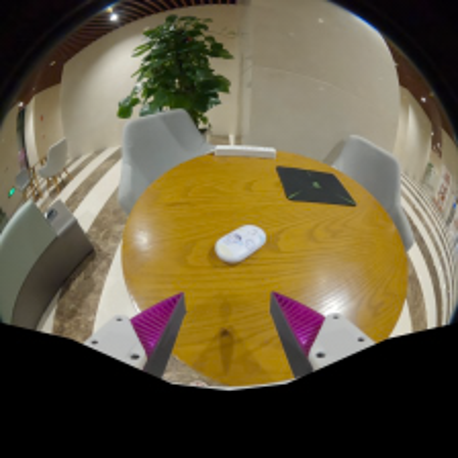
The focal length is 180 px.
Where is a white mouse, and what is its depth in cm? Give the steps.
Pixel: (234, 246)
Endpoints: (235, 232), (247, 256)
Apparent size = √((247 - 235)² + (256 - 232)²) = 27 px
Physical size ≈ 5.0 cm
Distance from the camera = focal length × physical size / apparent size = 180 × 5.0 / 27 = 33.3 cm
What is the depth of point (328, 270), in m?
0.301
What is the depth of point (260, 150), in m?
0.636
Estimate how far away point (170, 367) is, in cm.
74.5
